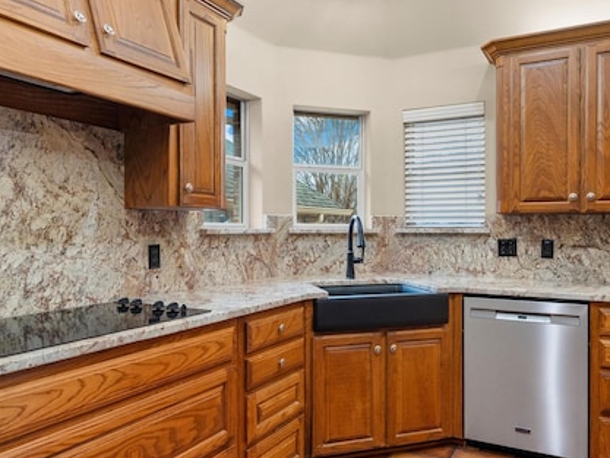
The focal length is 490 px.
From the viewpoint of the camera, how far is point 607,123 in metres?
2.59

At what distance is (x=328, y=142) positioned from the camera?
3.56 metres

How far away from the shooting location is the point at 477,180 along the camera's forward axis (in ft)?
10.8

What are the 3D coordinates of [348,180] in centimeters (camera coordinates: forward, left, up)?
(357, -33, 35)

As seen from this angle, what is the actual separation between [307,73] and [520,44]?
136cm

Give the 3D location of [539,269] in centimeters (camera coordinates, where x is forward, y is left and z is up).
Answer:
(303, -151, -26)

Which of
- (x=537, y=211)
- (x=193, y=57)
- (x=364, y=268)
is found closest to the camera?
(x=193, y=57)

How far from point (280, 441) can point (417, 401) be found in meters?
0.81

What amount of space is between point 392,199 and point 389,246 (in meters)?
0.34

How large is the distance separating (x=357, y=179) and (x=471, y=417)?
5.91 feet

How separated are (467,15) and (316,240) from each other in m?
1.76

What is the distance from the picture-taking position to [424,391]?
2.58 m

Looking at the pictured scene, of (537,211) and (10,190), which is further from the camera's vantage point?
(537,211)

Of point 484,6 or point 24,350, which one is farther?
point 484,6

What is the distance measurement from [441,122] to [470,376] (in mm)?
1753

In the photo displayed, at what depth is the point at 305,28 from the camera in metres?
3.28

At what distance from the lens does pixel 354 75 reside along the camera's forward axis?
3.49 meters

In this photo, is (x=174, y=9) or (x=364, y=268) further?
(x=364, y=268)

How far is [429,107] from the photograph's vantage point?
340 centimetres

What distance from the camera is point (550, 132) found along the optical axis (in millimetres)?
2729

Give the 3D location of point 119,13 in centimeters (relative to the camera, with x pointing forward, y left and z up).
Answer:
(179, 65, 75)

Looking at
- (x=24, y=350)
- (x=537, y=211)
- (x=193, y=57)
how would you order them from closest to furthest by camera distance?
(x=24, y=350), (x=193, y=57), (x=537, y=211)

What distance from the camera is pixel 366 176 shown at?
11.7 ft
